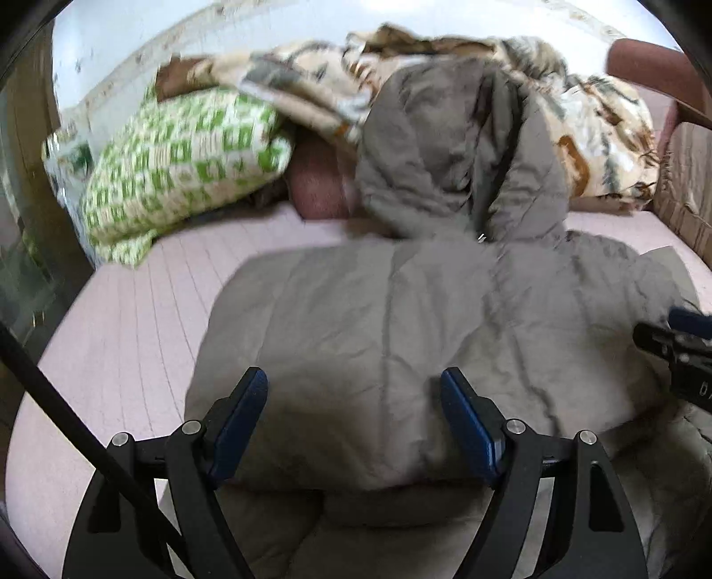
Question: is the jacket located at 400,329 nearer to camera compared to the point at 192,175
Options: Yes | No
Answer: Yes

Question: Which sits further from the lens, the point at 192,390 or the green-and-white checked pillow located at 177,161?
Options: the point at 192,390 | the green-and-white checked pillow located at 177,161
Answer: the green-and-white checked pillow located at 177,161

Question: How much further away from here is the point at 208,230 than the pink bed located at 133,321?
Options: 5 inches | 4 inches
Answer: 5 inches

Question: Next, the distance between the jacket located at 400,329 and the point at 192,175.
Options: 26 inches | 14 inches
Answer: 14 inches

